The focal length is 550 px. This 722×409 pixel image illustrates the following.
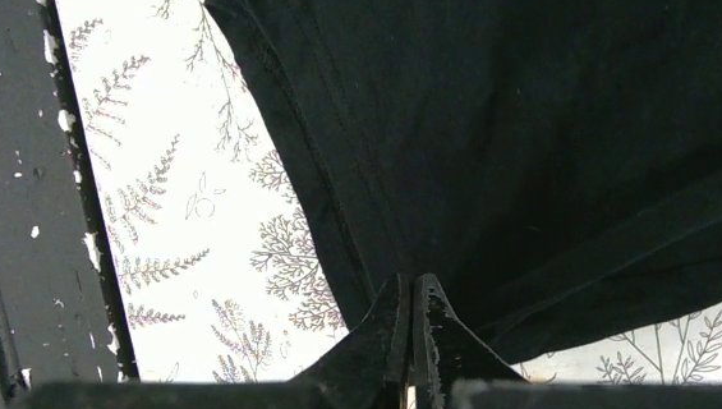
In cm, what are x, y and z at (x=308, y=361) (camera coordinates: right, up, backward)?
(-2.0, -6.1, -21.5)

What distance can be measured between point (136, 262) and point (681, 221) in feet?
0.654

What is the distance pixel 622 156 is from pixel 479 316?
7.6cm

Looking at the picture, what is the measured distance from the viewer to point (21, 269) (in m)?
0.219

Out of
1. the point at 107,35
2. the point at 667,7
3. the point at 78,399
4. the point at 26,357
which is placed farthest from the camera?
the point at 26,357

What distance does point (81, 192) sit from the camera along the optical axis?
213mm

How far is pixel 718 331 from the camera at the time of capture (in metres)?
0.199

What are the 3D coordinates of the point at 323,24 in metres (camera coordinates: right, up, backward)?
(-0.012, 0.061, -0.192)

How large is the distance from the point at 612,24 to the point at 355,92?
9.0 cm

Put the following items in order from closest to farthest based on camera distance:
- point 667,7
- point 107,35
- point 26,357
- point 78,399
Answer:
1. point 78,399
2. point 667,7
3. point 107,35
4. point 26,357

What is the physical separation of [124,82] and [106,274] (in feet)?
0.234

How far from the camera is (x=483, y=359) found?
0.085 meters

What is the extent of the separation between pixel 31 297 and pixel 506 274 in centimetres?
17.9

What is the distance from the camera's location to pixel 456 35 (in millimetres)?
185

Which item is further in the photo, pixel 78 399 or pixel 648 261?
pixel 648 261

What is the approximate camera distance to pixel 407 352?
0.092 metres

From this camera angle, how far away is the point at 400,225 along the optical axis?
198 mm

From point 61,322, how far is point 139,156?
0.237 ft

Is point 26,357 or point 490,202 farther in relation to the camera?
point 26,357

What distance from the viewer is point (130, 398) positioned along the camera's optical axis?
0.113ft

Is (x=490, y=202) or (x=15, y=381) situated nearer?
(x=490, y=202)

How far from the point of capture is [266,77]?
198 millimetres

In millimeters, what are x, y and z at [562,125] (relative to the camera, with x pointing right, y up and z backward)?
(71, 27, -187)
